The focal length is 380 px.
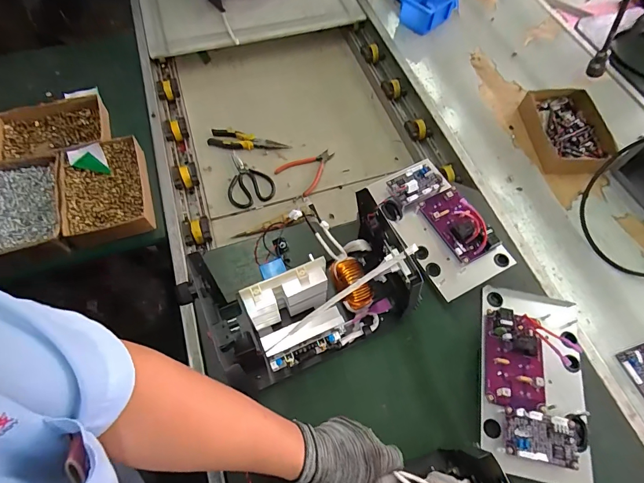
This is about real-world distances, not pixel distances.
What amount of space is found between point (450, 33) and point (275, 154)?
1.996ft

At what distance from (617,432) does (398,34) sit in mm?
1029

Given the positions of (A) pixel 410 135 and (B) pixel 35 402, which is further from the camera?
(A) pixel 410 135

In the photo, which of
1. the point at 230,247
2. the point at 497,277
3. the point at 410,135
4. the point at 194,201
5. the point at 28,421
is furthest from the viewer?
the point at 410,135

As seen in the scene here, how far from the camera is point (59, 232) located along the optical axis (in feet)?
2.178

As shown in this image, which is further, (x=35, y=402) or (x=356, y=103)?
(x=356, y=103)

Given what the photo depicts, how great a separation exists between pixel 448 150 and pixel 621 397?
566mm

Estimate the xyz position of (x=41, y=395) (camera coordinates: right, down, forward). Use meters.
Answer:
(-0.181, 0.099, 0.243)

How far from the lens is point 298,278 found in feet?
1.769

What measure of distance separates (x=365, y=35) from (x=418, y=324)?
0.860 meters

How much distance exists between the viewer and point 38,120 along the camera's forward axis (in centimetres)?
82.5

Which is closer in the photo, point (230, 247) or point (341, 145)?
point (230, 247)

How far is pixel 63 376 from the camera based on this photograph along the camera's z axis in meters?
0.265

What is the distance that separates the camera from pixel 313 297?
588mm

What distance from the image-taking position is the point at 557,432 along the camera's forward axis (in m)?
0.502

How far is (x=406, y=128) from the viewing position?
0.931 meters

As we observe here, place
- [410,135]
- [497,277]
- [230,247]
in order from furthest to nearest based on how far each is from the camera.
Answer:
[410,135]
[230,247]
[497,277]

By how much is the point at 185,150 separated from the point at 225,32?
1.306 feet

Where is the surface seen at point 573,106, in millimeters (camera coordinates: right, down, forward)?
(594, -318, 889)

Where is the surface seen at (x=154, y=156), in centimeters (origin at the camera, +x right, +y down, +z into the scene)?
(-38.4, -19.6, 86.4)

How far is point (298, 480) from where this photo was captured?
15.18 inches

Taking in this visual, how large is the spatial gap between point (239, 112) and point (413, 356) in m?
0.807

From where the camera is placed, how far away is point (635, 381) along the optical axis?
607mm
